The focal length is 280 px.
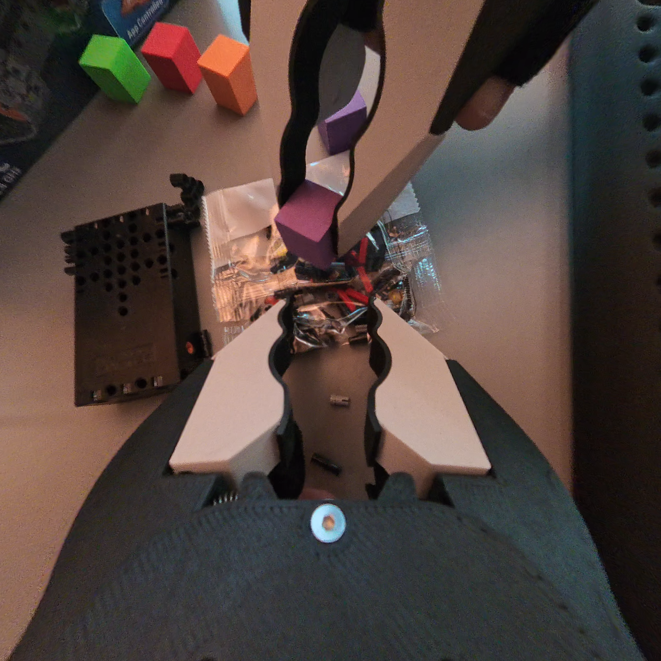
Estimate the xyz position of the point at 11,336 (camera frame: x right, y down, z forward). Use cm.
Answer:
(-20.7, 0.4, 17.9)

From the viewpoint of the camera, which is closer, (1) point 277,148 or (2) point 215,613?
(2) point 215,613

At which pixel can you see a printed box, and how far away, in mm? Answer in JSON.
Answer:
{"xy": [21, 89], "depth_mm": 178}

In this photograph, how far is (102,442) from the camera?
0.160 meters

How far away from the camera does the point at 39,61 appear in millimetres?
178

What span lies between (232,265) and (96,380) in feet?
0.304

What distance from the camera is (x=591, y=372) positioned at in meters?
0.132

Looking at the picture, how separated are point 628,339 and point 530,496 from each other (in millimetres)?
121

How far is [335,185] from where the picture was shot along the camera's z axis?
175mm

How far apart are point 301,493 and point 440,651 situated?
0.119m

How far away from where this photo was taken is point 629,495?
115mm

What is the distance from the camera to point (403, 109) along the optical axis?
0.268 ft

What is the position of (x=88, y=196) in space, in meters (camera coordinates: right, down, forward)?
(-0.170, -0.094, 0.195)

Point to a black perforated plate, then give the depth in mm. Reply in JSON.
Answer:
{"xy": [125, 304], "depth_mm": 148}

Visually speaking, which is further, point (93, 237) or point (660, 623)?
point (93, 237)

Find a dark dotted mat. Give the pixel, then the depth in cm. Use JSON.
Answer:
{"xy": [615, 322], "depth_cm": 13.0}

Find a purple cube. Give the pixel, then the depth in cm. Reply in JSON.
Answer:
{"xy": [303, 229], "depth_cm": 12.1}

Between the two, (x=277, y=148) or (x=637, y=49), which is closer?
(x=277, y=148)

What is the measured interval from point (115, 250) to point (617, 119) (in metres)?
0.278

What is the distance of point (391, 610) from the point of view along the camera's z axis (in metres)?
0.040

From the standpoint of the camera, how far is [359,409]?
0.149m
